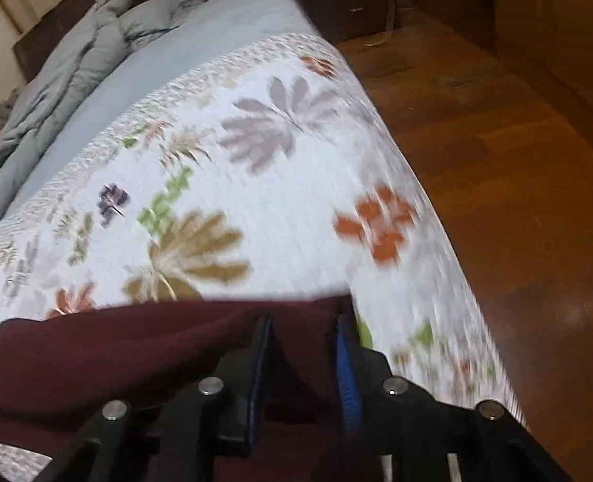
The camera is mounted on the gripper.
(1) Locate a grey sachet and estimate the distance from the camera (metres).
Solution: not visible
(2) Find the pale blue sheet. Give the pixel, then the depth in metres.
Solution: (197, 48), 0.798 metres
